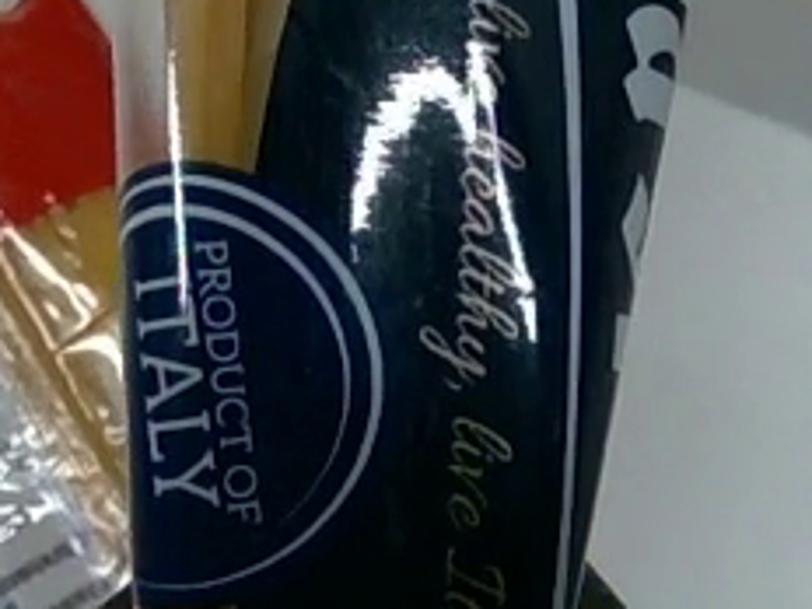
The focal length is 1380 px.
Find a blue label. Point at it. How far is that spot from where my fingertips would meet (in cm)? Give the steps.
Where the fingertips would meet: at (376, 562), depth ≈ 14.9 cm
Blue label: at (253, 358), depth ≈ 9.5 cm
Forward = object depth - fingertip depth = 9.5 - 14.9 = -5.4 cm
Right of the fingertips ≈ -0.6 cm
Down from the fingertips ≈ -2.1 cm
Total distance = √(forward² + right² + down²) = √((-5.4)² + (-0.6)² + (-2.1)²) = 5.8 cm
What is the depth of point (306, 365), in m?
0.095
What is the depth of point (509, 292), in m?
0.096
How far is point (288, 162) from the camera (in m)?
0.094
